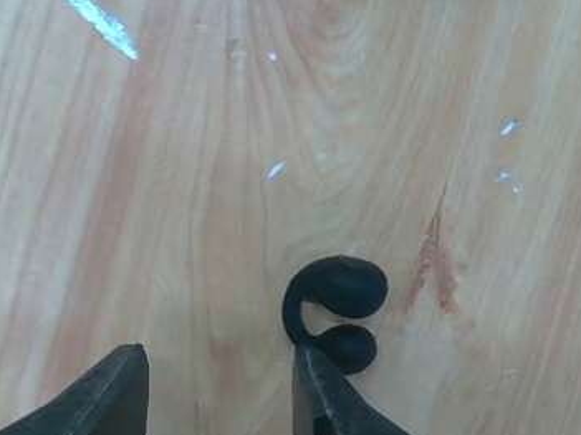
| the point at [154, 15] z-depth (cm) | 16 |
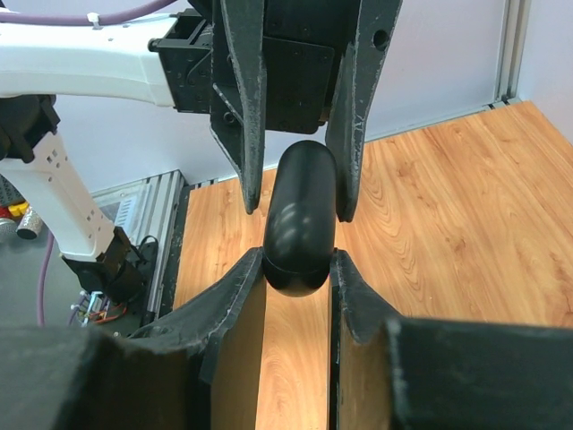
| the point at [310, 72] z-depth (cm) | 20 |
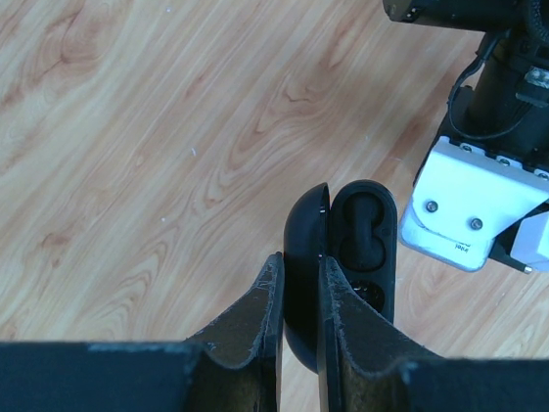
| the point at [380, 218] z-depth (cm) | 14 |
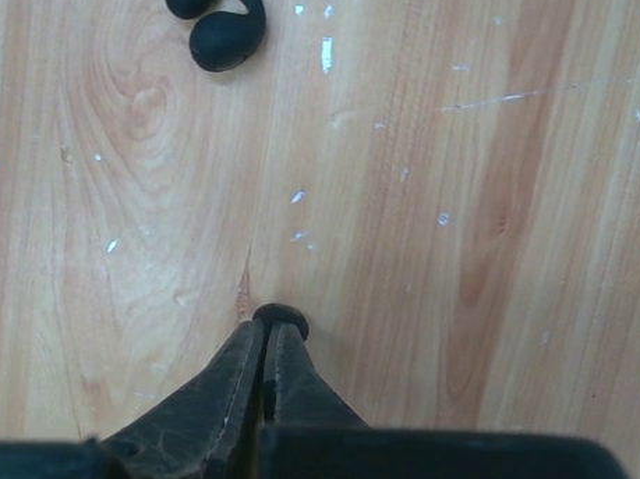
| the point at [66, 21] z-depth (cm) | 16 |
